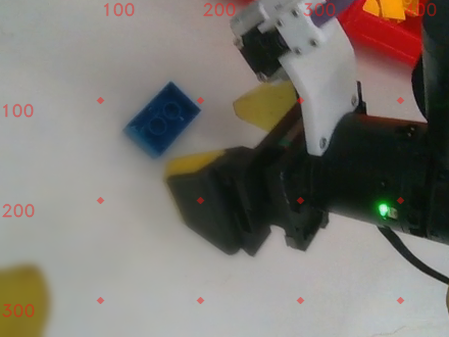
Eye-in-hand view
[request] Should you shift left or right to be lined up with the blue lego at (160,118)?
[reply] Left
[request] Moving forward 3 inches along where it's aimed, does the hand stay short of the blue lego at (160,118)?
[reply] Yes
